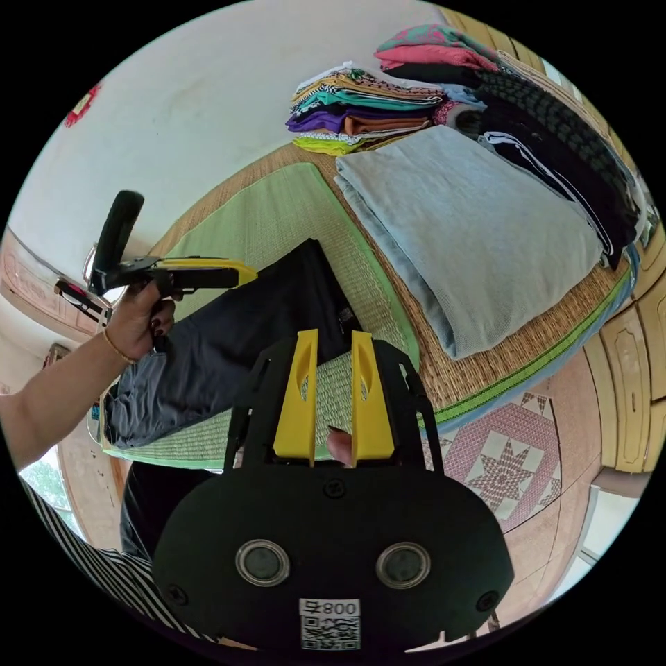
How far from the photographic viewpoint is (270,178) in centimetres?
48.3

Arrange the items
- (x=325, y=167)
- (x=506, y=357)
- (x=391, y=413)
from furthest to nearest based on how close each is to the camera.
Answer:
(x=325, y=167)
(x=506, y=357)
(x=391, y=413)

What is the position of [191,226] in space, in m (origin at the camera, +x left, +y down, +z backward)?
(0.567, -0.453, -0.574)

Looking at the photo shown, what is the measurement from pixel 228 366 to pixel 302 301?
16.5cm

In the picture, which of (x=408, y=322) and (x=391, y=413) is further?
(x=408, y=322)

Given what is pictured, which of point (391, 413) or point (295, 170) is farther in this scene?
point (295, 170)

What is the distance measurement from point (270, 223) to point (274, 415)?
1.491 feet

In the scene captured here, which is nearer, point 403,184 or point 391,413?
point 391,413

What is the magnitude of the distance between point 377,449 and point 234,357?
296 millimetres

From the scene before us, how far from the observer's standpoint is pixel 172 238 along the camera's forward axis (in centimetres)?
63.2

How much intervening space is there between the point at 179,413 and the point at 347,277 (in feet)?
1.36

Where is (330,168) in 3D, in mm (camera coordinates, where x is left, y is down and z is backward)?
(10, -460, -405)

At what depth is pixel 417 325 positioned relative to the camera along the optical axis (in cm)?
23.5

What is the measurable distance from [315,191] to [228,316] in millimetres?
345

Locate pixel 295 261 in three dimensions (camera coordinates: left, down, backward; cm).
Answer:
(6.7, -13.6, -31.8)

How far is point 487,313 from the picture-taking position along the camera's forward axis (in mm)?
177

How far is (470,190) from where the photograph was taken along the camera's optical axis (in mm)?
215

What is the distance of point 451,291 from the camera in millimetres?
192

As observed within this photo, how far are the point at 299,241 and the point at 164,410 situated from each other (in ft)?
1.53

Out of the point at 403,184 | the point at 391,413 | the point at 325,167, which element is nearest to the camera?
the point at 391,413

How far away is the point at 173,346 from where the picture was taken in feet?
1.20

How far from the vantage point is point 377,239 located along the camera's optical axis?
11.16 inches

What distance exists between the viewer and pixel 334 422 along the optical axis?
0.740 ft
